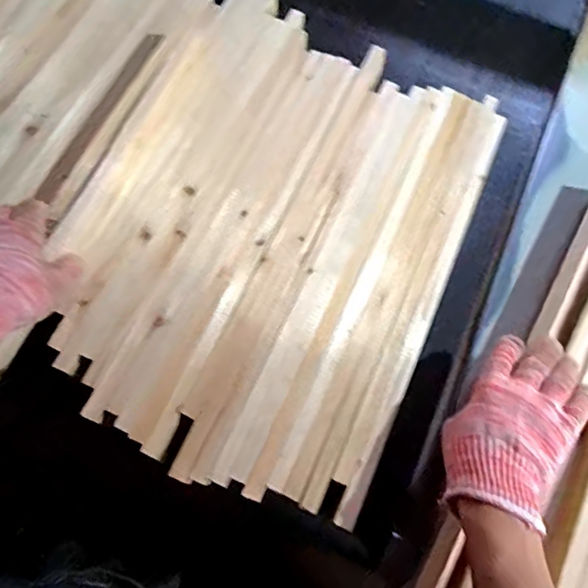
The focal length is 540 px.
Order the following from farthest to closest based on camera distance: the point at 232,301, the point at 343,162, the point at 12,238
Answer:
the point at 343,162 → the point at 232,301 → the point at 12,238

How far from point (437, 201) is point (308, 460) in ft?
1.014

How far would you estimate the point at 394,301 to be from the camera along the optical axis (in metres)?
0.559

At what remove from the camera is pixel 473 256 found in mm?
620

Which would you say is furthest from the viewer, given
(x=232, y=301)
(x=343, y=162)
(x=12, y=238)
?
(x=343, y=162)

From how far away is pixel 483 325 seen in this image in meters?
0.581

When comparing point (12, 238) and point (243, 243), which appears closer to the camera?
point (12, 238)

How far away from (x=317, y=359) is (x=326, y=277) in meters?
0.088

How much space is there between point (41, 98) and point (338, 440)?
20.01 inches

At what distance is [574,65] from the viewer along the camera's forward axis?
70.2 centimetres

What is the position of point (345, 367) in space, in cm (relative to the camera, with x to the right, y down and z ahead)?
(5.0, 7.2, 53.2)

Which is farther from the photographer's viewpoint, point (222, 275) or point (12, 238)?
point (222, 275)

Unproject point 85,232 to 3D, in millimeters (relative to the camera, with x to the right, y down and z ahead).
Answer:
(-213, -63, 555)

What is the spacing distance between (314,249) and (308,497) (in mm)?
245

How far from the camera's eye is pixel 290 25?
0.681m

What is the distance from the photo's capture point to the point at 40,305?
1.558 ft

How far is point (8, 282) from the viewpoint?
45.9cm

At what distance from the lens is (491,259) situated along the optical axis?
0.616 m

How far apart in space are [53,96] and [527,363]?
0.592 metres

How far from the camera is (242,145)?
2.017 ft

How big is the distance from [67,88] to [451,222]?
1.537ft

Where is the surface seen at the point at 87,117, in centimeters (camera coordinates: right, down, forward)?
(-23.7, -20.2, 62.0)

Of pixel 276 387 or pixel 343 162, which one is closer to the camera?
pixel 276 387
